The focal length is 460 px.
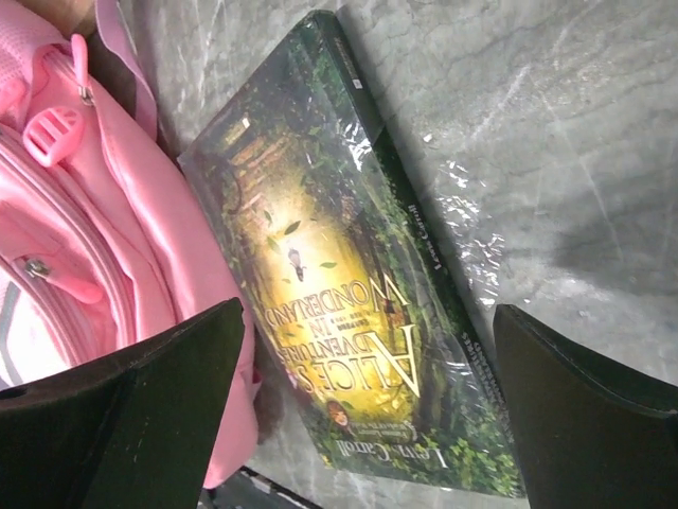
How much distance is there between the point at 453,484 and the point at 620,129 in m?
0.172

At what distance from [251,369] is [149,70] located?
8.21 inches

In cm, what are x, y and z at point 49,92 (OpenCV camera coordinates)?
(-20.4, -11.4, 34.4)

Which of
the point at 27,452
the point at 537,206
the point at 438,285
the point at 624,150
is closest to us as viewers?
the point at 27,452

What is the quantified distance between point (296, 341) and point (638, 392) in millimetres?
212

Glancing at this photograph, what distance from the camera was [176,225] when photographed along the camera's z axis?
0.975ft

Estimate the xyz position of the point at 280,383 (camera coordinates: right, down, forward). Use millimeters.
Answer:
(-41, 92, 334)

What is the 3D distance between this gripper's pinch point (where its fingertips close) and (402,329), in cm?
5.8

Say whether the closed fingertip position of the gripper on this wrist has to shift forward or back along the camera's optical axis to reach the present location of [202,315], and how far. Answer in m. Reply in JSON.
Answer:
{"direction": "back", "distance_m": 0.020}

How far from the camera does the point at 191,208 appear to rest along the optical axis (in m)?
0.301

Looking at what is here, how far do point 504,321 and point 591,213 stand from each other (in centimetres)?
4.8

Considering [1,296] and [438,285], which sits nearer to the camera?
[438,285]

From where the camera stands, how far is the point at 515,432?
12.1 centimetres

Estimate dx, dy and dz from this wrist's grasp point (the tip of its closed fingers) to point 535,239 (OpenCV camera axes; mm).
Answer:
(61, -23, 9)

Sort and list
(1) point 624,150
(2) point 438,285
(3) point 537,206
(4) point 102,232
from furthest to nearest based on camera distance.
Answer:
1. (4) point 102,232
2. (2) point 438,285
3. (3) point 537,206
4. (1) point 624,150

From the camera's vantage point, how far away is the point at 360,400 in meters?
0.243

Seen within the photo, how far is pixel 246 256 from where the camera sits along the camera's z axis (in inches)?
10.77

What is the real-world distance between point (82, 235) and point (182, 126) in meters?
0.099

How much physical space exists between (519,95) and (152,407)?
13.7 cm

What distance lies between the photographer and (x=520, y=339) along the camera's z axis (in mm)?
115

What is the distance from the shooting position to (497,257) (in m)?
0.172

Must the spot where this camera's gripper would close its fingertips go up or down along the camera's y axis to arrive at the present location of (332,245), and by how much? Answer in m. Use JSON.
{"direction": "up", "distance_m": 0.022}

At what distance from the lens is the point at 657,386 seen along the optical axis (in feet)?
0.250

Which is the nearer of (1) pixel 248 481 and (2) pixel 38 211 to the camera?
(2) pixel 38 211

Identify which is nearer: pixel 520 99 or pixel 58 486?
pixel 58 486

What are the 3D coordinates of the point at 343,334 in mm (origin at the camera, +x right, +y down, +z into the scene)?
(3, 40, 233)

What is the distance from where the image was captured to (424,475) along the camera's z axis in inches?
8.92
